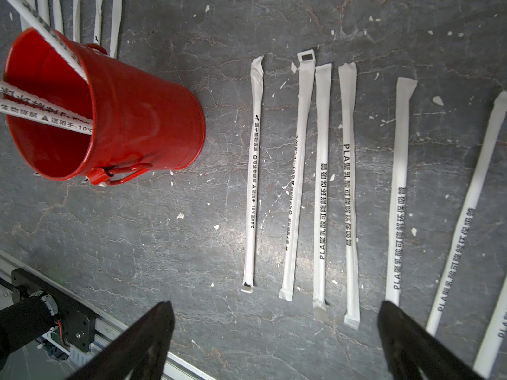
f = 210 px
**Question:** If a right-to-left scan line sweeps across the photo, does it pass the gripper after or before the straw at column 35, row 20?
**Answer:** Before

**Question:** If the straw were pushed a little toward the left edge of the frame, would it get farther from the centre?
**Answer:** Yes

